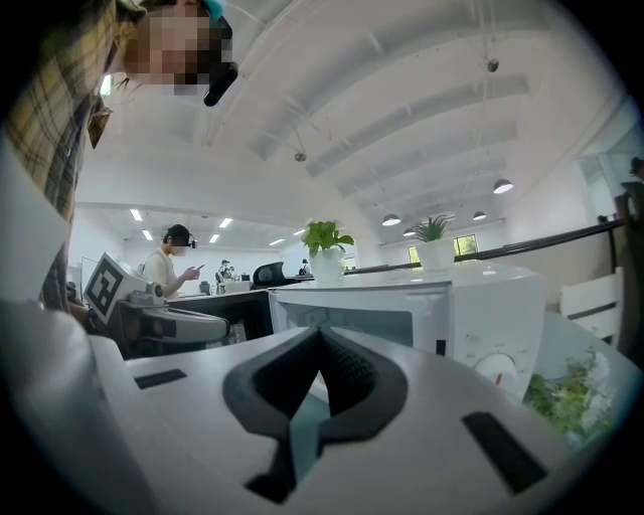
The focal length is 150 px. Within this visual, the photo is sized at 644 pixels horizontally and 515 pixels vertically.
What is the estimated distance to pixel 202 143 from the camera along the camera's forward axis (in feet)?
6.947

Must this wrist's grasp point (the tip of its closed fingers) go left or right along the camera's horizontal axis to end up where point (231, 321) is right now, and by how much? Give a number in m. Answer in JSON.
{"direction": "left", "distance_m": 0.183}

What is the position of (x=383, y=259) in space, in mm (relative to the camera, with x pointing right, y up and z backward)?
(2611, -243, -6276)

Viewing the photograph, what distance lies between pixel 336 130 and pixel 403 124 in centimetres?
132.3

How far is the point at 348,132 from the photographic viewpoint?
2.544m

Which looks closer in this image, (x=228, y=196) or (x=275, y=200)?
(x=228, y=196)

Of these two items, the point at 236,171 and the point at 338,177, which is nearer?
the point at 236,171

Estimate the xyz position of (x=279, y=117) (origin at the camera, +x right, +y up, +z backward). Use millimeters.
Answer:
(-745, 2307, -1999)

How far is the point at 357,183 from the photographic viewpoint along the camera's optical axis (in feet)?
13.347

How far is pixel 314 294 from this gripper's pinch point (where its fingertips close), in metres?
0.137

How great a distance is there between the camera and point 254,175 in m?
3.026

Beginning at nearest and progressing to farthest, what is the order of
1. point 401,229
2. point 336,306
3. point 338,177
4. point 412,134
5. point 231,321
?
point 336,306, point 231,321, point 412,134, point 338,177, point 401,229

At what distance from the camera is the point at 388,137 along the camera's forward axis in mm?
2577

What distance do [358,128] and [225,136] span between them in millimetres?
2580

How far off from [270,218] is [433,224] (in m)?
3.602

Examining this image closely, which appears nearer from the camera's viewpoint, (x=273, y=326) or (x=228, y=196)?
(x=273, y=326)

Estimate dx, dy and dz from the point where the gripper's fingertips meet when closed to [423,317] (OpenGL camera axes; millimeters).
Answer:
(112, -14, -29)

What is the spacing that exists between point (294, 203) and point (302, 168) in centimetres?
95.1

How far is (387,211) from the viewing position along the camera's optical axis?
16.696ft

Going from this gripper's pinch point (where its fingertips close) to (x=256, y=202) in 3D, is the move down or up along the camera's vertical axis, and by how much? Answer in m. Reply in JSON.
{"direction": "up", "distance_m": 1.197}

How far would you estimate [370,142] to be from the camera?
2.722 metres

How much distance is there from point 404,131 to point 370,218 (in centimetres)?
343.2

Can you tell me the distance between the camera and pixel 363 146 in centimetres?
283.9

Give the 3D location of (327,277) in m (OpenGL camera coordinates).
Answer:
(0.009, -0.048, -0.304)

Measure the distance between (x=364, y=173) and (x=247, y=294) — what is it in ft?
13.942

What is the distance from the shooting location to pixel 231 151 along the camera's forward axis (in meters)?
2.586

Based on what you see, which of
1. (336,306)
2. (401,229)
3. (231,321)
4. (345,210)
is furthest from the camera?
(401,229)
